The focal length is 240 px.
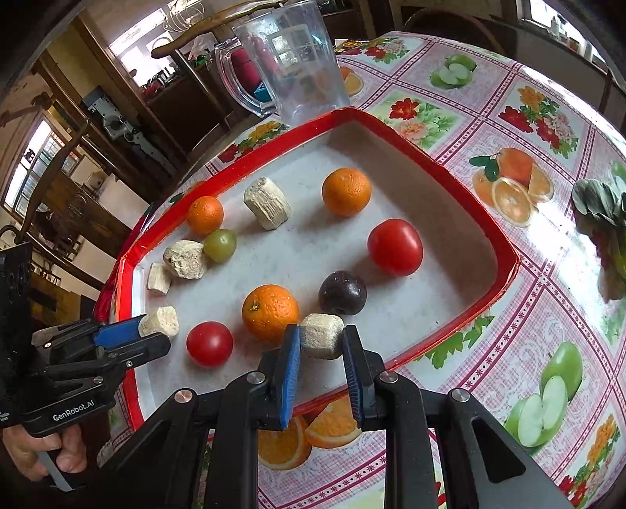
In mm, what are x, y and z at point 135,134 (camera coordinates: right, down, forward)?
(-883, -649, 762)

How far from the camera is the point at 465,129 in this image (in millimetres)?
175

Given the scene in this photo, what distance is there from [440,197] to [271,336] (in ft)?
0.474

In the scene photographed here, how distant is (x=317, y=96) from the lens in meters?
0.187

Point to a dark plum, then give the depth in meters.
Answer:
(341,292), 0.130 meters

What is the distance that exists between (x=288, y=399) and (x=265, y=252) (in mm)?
127

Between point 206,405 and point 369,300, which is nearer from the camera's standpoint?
point 206,405

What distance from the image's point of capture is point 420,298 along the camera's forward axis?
0.448 ft

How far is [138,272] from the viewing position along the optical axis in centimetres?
22.0

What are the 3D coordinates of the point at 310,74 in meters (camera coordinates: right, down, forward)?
(-0.008, -0.177, 0.164)

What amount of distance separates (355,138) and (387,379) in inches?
8.17

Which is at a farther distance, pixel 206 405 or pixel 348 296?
pixel 348 296

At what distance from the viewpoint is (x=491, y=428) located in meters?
0.047

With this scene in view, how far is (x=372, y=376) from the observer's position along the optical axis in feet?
0.264

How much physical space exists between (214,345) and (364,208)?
0.141 m

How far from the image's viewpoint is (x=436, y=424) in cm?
6.3

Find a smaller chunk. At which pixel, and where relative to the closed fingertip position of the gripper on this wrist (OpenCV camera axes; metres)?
(322,335), offset (0.000, -0.004, -0.011)

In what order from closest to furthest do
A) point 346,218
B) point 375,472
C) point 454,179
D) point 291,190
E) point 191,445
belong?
point 191,445 < point 375,472 < point 454,179 < point 346,218 < point 291,190

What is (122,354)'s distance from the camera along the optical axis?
111 mm
